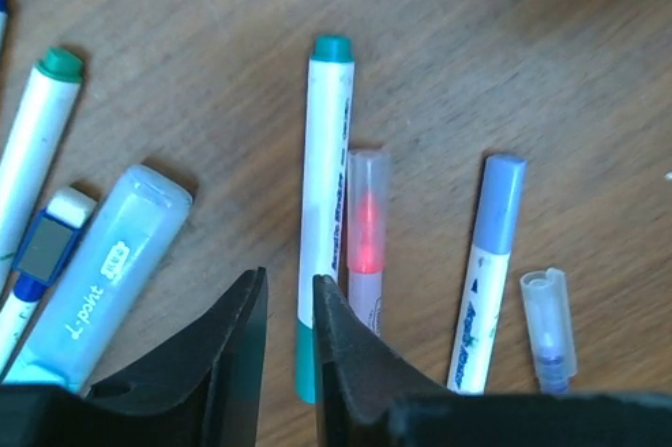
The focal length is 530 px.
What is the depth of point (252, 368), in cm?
10.9
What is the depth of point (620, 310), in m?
0.19
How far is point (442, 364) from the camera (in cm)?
19.4
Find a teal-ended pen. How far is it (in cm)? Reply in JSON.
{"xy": [326, 184], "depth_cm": 16.3}
